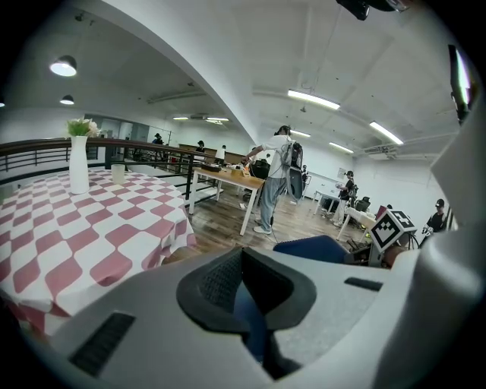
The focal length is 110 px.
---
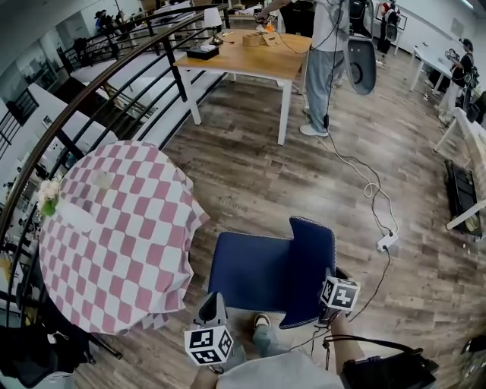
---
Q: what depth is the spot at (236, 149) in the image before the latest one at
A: ~5.64 metres
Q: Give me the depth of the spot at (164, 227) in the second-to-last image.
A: ~0.29 metres
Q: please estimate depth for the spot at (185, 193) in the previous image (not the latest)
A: ~1.97 metres
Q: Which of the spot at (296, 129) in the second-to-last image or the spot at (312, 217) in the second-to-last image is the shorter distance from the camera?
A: The spot at (312, 217) in the second-to-last image
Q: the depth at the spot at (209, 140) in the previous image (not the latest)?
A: ~5.66 metres
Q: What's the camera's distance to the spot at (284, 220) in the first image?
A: ~2.47 metres
